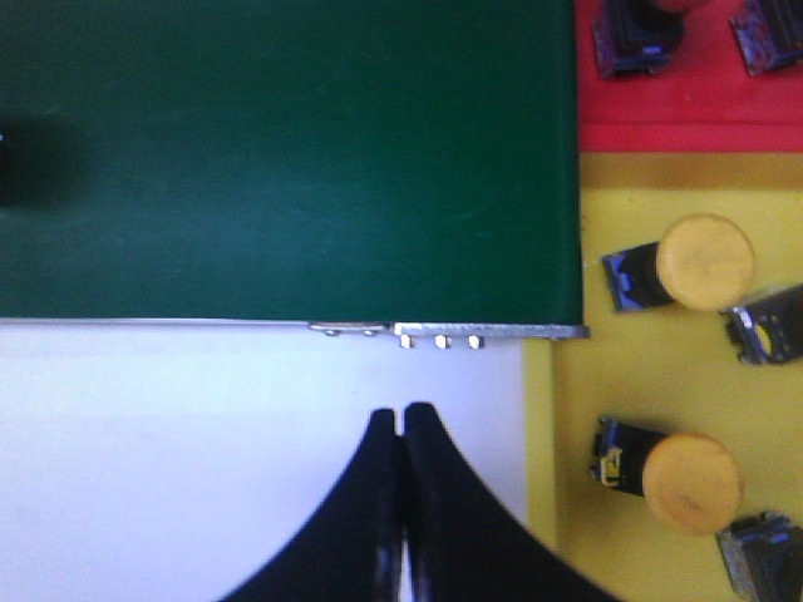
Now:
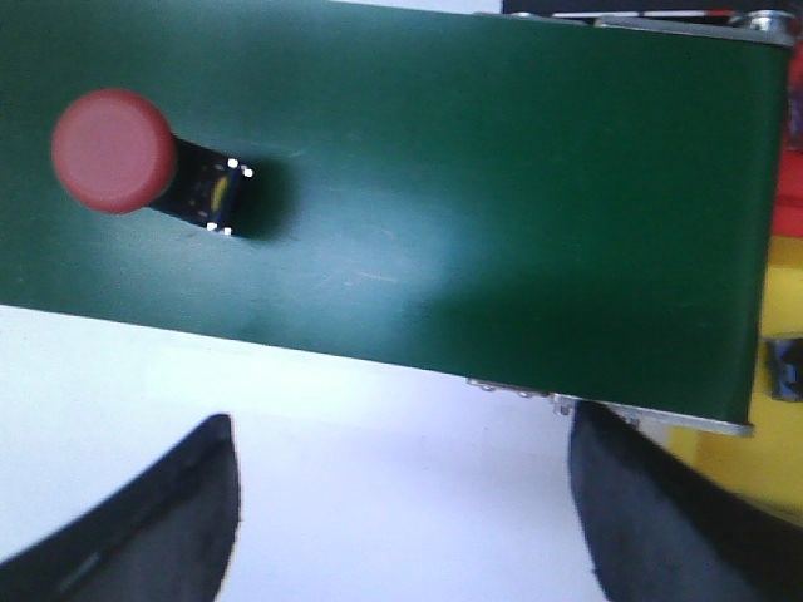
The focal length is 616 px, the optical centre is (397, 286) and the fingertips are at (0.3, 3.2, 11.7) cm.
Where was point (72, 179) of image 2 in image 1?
out of view
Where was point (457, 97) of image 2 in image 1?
[211, 36]
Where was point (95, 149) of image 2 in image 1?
out of view
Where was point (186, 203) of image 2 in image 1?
out of view
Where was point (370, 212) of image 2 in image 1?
[137, 164]
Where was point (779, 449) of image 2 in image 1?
[634, 361]
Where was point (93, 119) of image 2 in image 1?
out of view
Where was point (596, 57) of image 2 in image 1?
out of view
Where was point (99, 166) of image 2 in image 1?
out of view
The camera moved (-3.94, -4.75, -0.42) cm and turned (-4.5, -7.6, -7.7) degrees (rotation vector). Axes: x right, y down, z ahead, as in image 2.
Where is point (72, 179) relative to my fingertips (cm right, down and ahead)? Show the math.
Same point in image 1: out of view, so can't triangulate
Estimated depth ≈ 18.4 cm
Right of the camera = (x − centre x) × depth ÷ focal length = (72 − 397) × 18.4 ÷ 616 = -9.7 cm
Down from the camera = (y − centre y) × depth ÷ focal length = (179 − 286) × 18.4 ÷ 616 = -3.2 cm
Offset = (right, down, depth) − fingertips = (-9.7, -3.2, 18.4) − (0.3, 3.2, 11.7) = (-10.0, -6.4, 6.7) cm
Between the fingers? no
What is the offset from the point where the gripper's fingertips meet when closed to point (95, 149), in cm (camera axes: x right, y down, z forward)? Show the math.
Same point in image 1: out of view, so can't triangulate
Estimated depth ≈ 18.3 cm
Right of the camera = (x − centre x) × depth ÷ focal length = (95 − 397) × 18.3 ÷ 616 = -9.0 cm
Down from the camera = (y − centre y) × depth ÷ focal length = (149 − 286) × 18.3 ÷ 616 = -4.1 cm
Offset = (right, down, depth) − fingertips = (-9.0, -4.1, 18.3) − (0.3, 3.2, 11.7) = (-9.3, -7.3, 6.6) cm
Between the fingers? no
